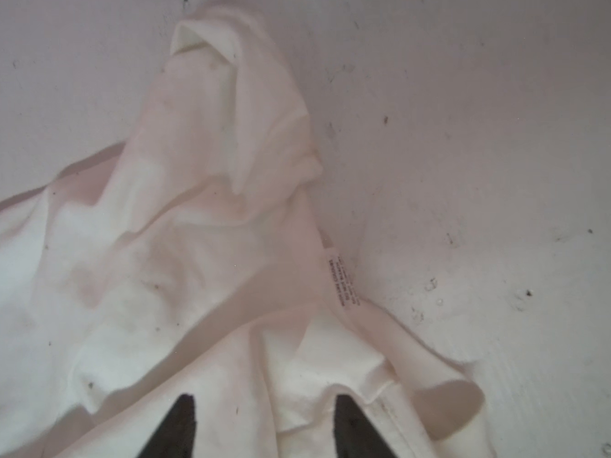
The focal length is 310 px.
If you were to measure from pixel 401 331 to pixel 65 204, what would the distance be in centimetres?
16.3

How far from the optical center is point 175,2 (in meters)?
0.148

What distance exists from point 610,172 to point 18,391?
0.305 m

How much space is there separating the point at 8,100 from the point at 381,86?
19.5 cm

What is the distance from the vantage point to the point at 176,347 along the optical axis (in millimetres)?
134

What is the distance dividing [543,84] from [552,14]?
28 millimetres

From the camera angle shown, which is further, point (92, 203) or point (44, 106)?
point (44, 106)

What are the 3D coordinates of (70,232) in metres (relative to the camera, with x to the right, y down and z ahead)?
(-0.107, 0.001, 0.125)

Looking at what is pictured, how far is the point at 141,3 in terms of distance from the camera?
14.7 centimetres

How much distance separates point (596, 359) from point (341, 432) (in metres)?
0.131

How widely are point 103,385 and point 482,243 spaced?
0.187 metres

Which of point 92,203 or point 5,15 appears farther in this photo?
point 5,15

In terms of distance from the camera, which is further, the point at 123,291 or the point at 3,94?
the point at 3,94

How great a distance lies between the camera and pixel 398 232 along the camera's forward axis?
15.0 cm

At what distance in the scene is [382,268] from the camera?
0.150 m

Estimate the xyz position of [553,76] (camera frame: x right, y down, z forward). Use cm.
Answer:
(10.5, -6.1, 15.1)

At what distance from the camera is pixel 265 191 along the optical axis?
0.428ft

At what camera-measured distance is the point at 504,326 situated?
0.151 meters

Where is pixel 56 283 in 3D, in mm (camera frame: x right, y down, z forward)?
(-118, 24, 130)

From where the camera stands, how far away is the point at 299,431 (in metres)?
0.135

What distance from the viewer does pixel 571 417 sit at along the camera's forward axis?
15.2 cm
